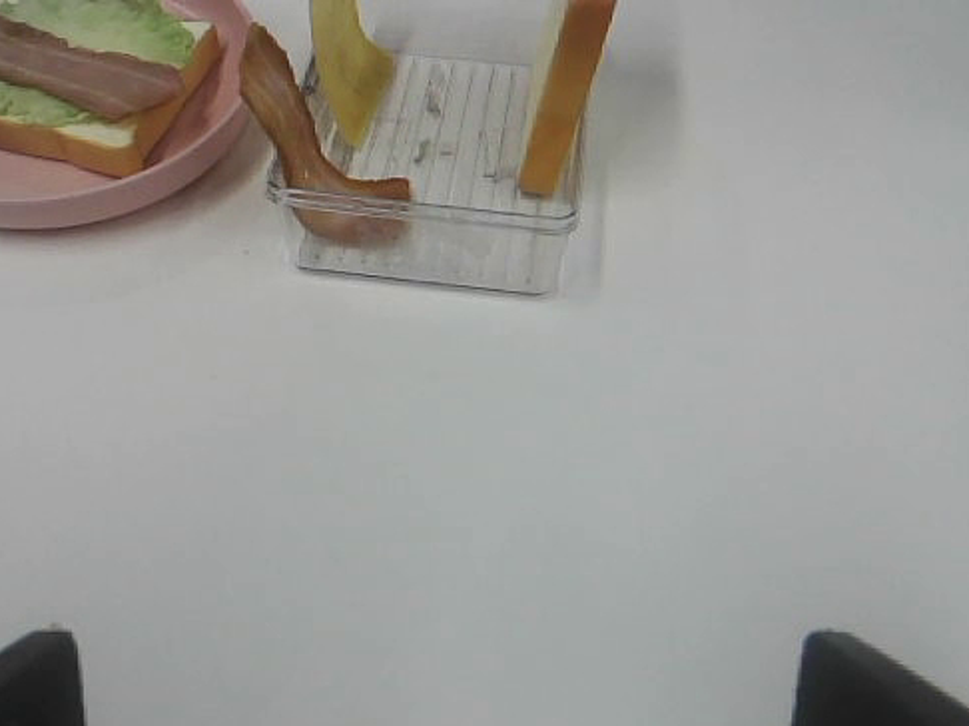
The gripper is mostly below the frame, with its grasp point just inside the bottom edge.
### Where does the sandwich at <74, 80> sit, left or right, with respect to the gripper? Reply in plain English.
To reach the sandwich at <74, 80>, the hand has to go left.

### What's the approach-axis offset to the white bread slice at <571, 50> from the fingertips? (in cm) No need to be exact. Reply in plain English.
The forward offset of the white bread slice at <571, 50> from the gripper's fingertips along the tool axis is 35 cm.

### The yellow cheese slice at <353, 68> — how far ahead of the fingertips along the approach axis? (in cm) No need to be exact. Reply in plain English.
Along the gripper's pointing direction, the yellow cheese slice at <353, 68> lies ahead of the fingertips by 43 cm.

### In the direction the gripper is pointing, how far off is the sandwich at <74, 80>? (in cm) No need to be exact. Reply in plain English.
The sandwich at <74, 80> lies ahead of the gripper tips, along the gripper axis, by 40 cm.

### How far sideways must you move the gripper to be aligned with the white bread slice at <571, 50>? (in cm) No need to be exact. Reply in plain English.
Measured sideways from the fingers, the position of the white bread slice at <571, 50> is 6 cm right.

